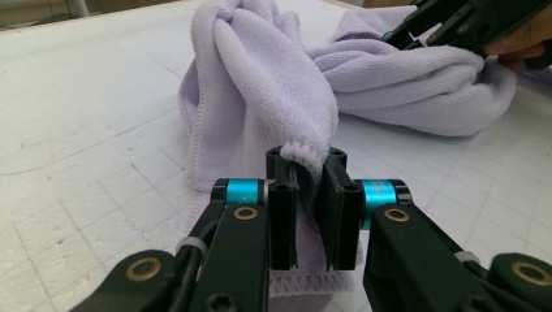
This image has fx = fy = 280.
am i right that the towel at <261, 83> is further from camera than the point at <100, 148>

No

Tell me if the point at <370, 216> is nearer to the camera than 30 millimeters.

No

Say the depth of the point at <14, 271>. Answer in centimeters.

The point at <14, 271> sits about 12 centimeters away.

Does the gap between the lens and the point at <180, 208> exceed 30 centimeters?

No

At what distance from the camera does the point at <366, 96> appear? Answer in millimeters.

It's roughly 201 millimeters from the lens.

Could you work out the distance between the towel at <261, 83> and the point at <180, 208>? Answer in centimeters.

roughly 8 centimeters

